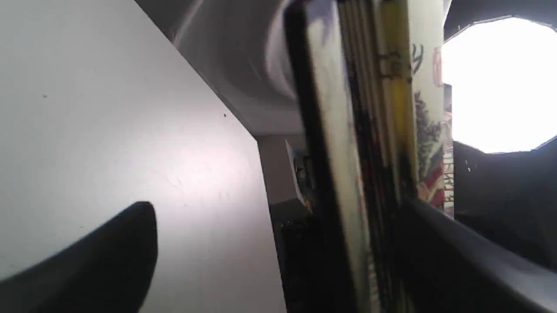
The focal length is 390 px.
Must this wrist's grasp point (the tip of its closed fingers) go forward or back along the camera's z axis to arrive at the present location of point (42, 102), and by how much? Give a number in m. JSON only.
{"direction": "forward", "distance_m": 0.114}

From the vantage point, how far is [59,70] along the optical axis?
26.0 cm

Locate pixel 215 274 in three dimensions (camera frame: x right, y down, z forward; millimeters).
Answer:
(-61, 147, 411)

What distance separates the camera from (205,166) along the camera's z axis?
1.560 ft

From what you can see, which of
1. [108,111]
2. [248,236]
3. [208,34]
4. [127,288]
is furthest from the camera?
[208,34]

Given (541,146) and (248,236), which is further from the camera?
(541,146)

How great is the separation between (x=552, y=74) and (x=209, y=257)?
2.566 meters

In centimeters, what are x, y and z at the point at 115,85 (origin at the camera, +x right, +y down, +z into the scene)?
(-13.0, -3.9, 32.4)

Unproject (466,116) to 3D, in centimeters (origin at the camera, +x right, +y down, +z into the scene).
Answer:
(116.0, -10.2, 238.3)

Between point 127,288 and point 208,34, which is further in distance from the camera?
point 208,34

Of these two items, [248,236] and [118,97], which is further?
[248,236]

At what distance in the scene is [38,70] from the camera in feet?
0.786

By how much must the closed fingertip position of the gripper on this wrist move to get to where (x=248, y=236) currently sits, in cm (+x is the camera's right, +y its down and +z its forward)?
(-3.9, 11.8, 44.2)

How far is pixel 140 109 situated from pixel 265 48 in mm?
1369

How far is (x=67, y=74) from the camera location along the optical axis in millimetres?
266

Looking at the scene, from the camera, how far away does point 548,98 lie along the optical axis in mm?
2282

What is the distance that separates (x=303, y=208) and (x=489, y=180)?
3311 mm

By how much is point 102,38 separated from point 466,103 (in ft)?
8.022

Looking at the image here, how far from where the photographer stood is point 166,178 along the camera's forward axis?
36.5 cm

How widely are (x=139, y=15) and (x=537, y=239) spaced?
5.127 meters

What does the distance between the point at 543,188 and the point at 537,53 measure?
227.9 centimetres

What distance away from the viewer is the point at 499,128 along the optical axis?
233.6 centimetres

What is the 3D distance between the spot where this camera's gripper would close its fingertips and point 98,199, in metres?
0.181

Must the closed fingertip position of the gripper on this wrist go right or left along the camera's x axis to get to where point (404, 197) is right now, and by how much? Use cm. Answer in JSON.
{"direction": "right", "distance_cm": 3.6}

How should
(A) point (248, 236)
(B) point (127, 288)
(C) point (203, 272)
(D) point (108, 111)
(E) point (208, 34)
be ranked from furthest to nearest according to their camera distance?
1. (E) point (208, 34)
2. (A) point (248, 236)
3. (C) point (203, 272)
4. (D) point (108, 111)
5. (B) point (127, 288)

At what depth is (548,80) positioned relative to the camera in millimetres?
2289

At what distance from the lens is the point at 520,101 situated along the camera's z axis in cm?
231.7
